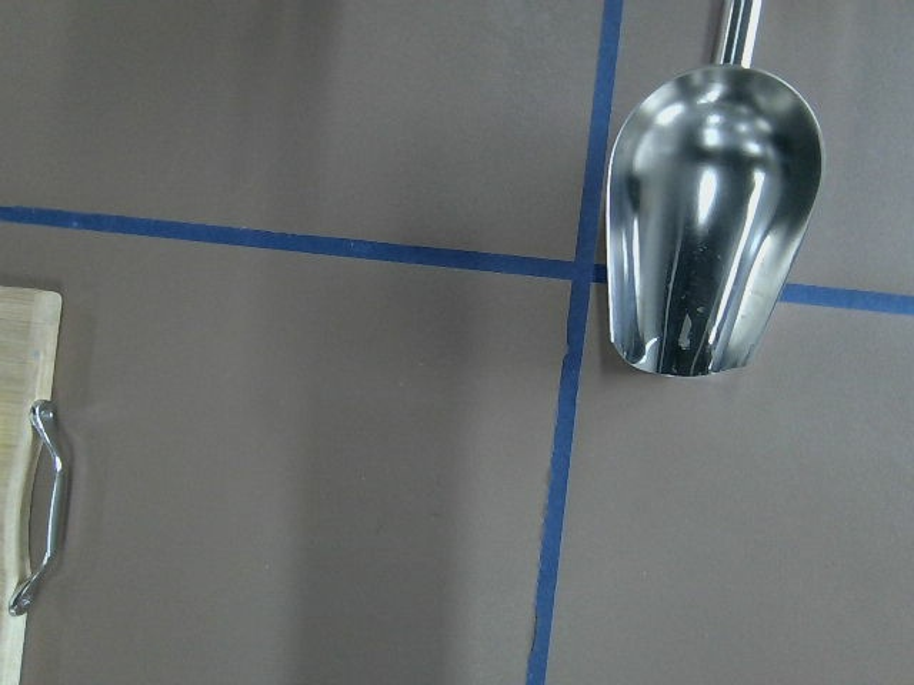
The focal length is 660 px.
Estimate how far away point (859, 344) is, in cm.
34.0
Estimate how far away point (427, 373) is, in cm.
35.9
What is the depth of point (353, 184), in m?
0.365
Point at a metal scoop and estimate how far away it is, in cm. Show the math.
Position in the image: (716, 164)
Edge pixels: (611, 158), (807, 217)
Size in the image = sqrt((807 - 611)^2 + (217 - 158)^2) = 205 px
Physical size: about 9.5 cm
Distance = focal length * physical size / size in the image = 660 * 9.5 / 205 = 30.6 cm
